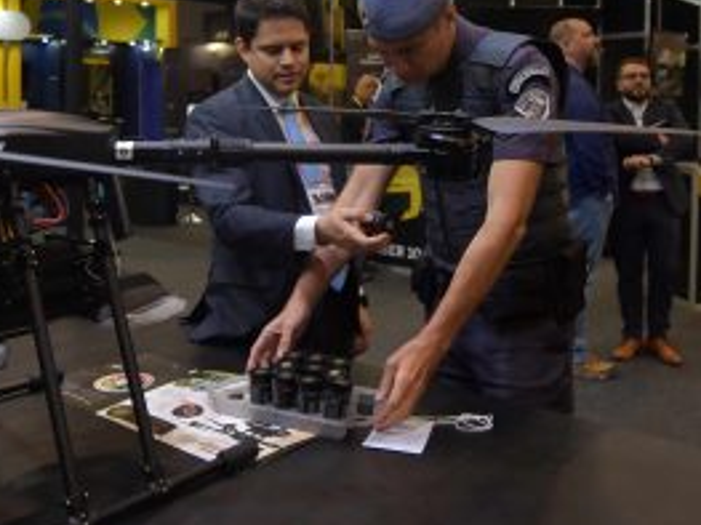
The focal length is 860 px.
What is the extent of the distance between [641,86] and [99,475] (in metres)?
4.64

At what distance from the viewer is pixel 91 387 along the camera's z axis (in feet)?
4.75

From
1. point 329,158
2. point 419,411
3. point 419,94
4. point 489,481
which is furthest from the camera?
point 419,94

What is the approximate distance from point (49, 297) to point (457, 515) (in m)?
0.54

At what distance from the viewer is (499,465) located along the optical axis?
1.18 meters

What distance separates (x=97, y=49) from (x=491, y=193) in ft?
30.5

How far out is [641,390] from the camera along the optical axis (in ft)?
13.5

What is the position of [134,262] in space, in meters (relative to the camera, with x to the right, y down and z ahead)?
(-1.79, -0.03, 7.10)

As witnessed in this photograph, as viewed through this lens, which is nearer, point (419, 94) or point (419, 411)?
point (419, 411)

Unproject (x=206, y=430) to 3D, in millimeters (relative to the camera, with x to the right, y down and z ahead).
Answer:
(-206, 230, 1249)

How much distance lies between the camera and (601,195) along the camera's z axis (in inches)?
162

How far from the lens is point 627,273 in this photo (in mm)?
4571

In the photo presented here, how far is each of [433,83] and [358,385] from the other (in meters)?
0.60

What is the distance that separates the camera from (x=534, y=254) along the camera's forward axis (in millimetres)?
1612

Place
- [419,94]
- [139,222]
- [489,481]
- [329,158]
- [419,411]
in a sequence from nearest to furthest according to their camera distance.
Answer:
[329,158], [489,481], [419,411], [419,94], [139,222]

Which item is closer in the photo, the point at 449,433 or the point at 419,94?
the point at 449,433

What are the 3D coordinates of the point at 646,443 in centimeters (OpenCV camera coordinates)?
(41, 24, 127)

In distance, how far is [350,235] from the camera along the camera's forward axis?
4.39 feet

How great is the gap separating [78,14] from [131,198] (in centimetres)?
711

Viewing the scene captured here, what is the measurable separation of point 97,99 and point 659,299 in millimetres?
7330

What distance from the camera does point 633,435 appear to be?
1.27 m

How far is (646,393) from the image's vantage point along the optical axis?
406cm

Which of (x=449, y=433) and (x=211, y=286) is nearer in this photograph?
(x=449, y=433)
